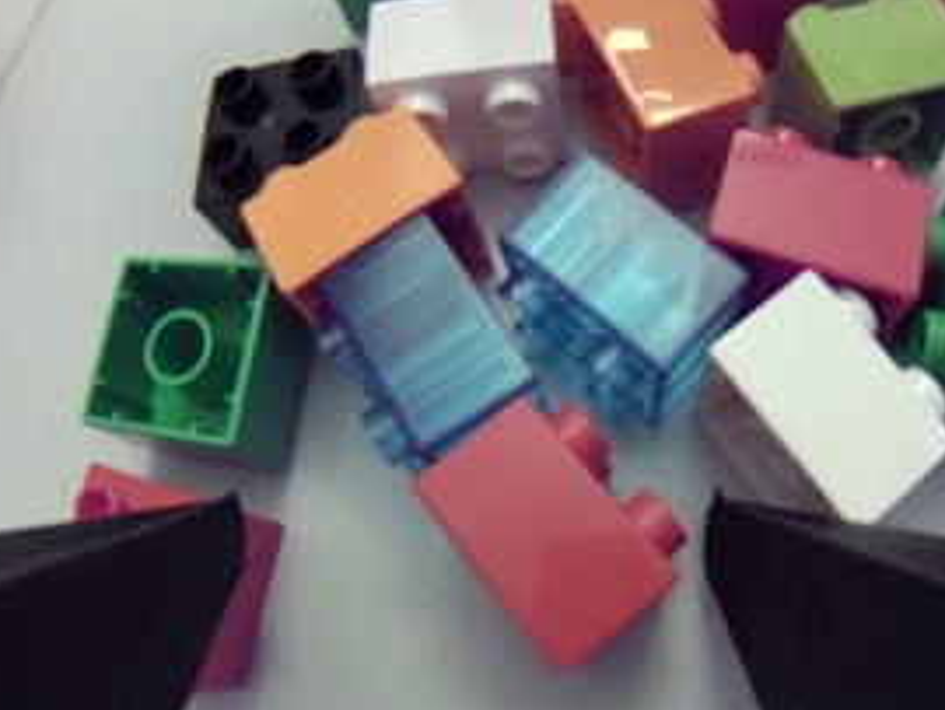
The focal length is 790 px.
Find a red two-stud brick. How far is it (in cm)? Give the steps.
Location: (547, 536)
Edges: (473, 433), (629, 622)
Apparent span = √((629 − 473)² + (622 − 433)²) = 245 px
Physical span ≈ 3.1 cm
Depth = focal length × physical span ÷ apparent span = 790 × 3.1 ÷ 245 = 10.0 cm
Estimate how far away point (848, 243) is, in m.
0.102
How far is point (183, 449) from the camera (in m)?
0.131
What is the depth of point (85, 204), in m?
0.172
